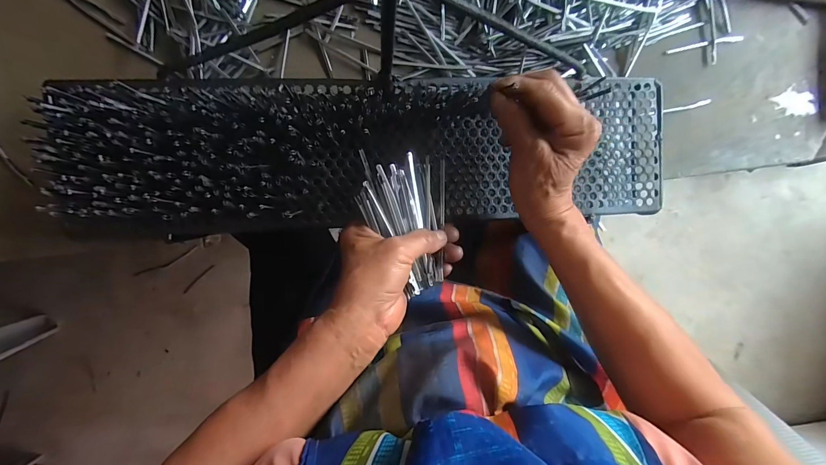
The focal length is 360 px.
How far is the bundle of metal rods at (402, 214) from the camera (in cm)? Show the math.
Edge pixels: (411, 151), (411, 297)
Real size ≈ 12.8 cm
Apparent size = 297 − 151 = 146 px
Depth = focal length × real size / apparent size = 360 × 12.8 / 146 = 31.6 cm
